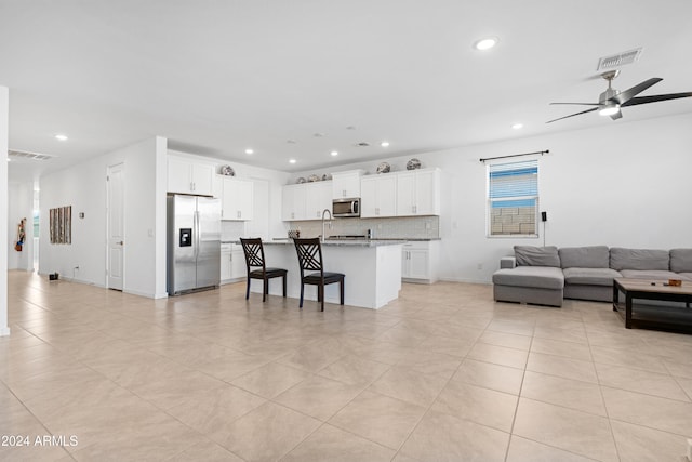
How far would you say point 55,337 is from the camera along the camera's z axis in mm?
3225

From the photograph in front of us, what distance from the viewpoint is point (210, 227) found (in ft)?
19.5

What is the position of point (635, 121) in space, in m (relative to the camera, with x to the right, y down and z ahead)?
(4.60, -1.74, 5.04)

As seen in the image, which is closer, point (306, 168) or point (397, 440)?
point (397, 440)

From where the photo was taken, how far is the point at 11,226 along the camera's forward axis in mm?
9422

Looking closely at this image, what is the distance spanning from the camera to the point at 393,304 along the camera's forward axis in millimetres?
4562

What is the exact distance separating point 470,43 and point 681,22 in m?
1.60

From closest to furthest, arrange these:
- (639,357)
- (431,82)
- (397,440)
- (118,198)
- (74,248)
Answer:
1. (397,440)
2. (639,357)
3. (431,82)
4. (118,198)
5. (74,248)

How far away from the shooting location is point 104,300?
5059 millimetres

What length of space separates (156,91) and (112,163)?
3.42 metres

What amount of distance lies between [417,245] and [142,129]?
16.9 feet

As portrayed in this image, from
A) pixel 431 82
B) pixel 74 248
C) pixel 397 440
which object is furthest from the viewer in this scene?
pixel 74 248

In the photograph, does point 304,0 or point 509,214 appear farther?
point 509,214

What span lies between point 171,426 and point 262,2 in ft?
8.96

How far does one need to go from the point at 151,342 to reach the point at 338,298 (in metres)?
2.37

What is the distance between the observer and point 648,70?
129 inches

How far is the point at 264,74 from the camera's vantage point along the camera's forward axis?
327 centimetres

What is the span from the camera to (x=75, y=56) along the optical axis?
2863 mm

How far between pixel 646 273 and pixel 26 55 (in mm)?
7599

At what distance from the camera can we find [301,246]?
4312 mm

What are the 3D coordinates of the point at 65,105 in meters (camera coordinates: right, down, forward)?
(-3.47, -1.55, 3.91)

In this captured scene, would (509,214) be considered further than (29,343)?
Yes

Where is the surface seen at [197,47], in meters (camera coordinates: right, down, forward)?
(-1.29, -1.60, 2.75)
